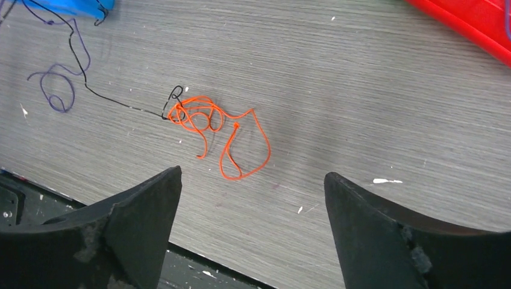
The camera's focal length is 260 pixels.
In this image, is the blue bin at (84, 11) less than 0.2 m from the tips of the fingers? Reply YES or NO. NO
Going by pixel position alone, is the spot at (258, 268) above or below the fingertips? below
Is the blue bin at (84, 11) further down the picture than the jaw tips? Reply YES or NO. NO
